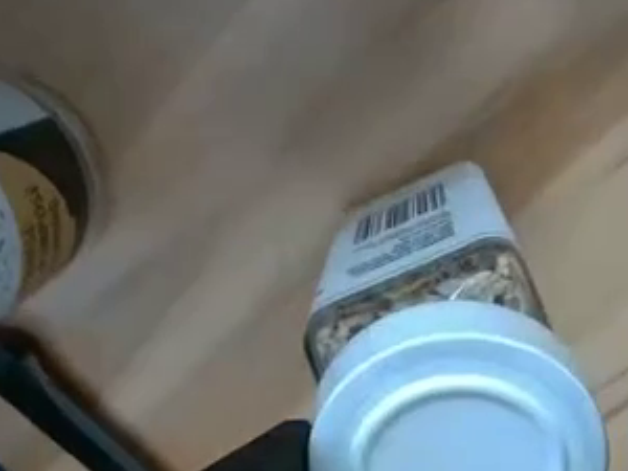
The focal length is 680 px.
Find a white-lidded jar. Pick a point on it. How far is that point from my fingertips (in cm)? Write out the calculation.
Where the fingertips would meet: pixel (467, 444), depth ≈ 11.0 cm
White-lidded jar: pixel (457, 434), depth ≈ 9.8 cm
Forward = object depth − fingertip depth = 9.8 − 11.0 = -1.2 cm
Right of the fingertips ≈ -0.2 cm
Down from the fingertips ≈ -0.3 cm
Total distance = √(forward² + right² + down²) = √((-1.2)² + (-0.2)² + (-0.3)²) = 1.3 cm
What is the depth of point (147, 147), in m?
0.19
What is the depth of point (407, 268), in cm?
12.6
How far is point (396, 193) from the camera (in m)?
0.19
